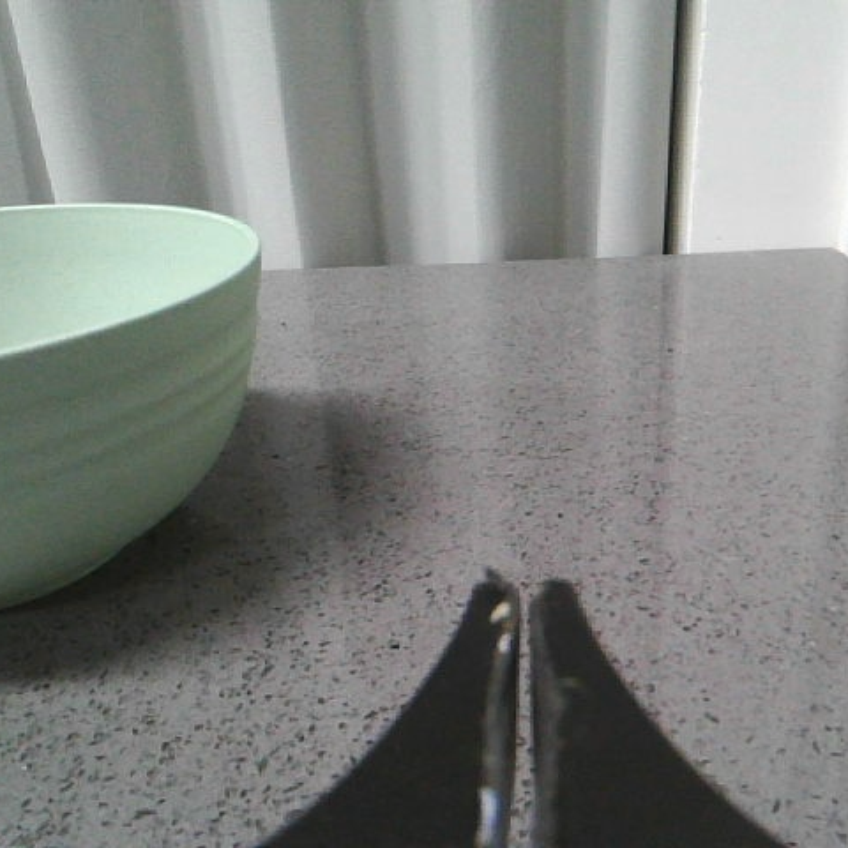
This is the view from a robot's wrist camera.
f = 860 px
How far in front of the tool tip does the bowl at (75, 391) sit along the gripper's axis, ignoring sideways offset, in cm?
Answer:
10.3
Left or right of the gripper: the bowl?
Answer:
left
